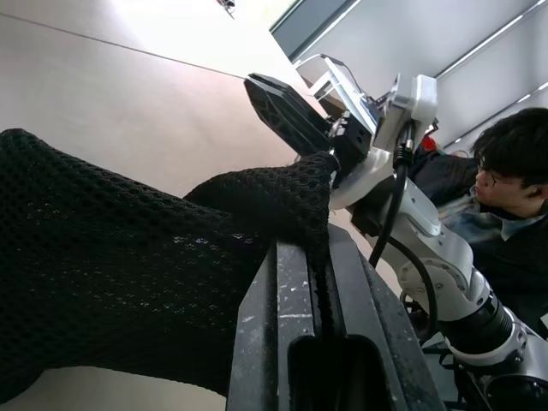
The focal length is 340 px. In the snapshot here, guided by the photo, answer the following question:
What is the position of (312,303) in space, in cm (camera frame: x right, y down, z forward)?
(0.8, 1.9, 6.6)

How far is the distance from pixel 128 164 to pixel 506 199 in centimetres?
95.9

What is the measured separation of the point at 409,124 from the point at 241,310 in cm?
16.7

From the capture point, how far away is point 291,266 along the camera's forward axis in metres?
0.073

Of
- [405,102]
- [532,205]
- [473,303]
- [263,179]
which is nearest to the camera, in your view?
[263,179]

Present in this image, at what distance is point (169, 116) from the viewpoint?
27.6 centimetres

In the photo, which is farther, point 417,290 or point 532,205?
point 532,205

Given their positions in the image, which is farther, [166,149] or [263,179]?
[166,149]

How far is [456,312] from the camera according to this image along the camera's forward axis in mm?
272

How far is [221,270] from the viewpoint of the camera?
0.096m

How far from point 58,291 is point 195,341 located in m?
0.048

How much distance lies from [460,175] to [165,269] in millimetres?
1075

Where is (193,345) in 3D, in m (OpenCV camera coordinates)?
(-0.024, 0.041, 0.100)

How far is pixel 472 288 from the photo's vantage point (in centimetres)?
26.2

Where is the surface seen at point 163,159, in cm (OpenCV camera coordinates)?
(-7.8, -3.4, 24.4)

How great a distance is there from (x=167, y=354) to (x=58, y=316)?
0.122ft

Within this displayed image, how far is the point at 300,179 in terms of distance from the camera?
0.092 meters

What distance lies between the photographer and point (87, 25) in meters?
0.260

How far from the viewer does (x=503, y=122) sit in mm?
837

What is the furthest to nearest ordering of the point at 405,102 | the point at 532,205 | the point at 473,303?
1. the point at 532,205
2. the point at 473,303
3. the point at 405,102

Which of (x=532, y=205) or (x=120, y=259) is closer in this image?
(x=120, y=259)

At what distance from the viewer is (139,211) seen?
0.334 feet

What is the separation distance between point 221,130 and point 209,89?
0.062 metres
